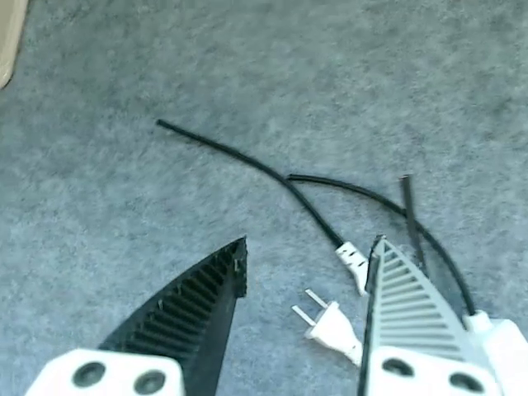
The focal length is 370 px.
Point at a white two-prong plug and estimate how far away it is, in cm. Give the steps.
Location: (330, 326)
Endpoints: (317, 341), (350, 323)
Size in the image = √((350 - 317)² + (341 - 323)²) = 38 px
True size ≈ 2.2 cm
Distance from the camera = focal length · true size / size in the image = 370 · 2.2 / 38 = 21.4 cm
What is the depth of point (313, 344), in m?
0.222
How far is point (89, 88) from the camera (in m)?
0.242
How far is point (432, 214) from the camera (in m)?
0.208
